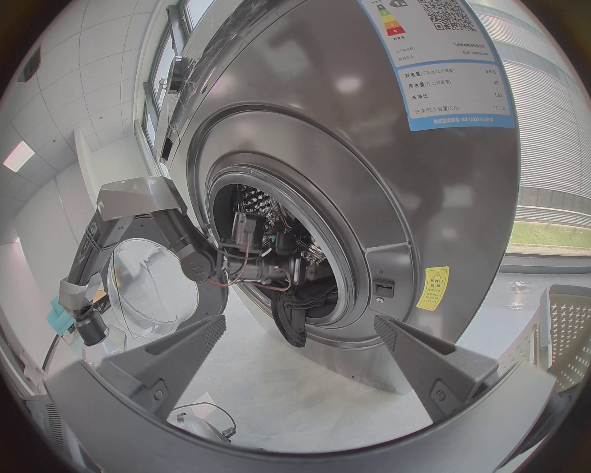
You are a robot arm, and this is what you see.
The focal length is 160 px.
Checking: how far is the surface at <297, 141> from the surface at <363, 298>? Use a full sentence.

The estimated distance from the surface at <363, 298> to the surface at <297, 141> is 180 mm.

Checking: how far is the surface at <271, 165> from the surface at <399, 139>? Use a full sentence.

The estimated distance from the surface at <399, 139> to the surface at <271, 165> is 117 mm.

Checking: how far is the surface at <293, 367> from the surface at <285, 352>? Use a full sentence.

The estimated distance from the surface at <285, 352> to the surface at <293, 367> is 74 mm.

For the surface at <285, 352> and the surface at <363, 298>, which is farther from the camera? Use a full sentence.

Between the surface at <285, 352> and the surface at <363, 298>, the more distant from the lens is the surface at <285, 352>.

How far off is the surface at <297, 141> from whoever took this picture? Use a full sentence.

Seen from the camera, the surface at <297, 141> lies at a depth of 118 mm.

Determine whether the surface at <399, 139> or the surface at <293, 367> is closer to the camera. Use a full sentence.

Between the surface at <399, 139> and the surface at <293, 367>, the lens is nearest to the surface at <399, 139>.

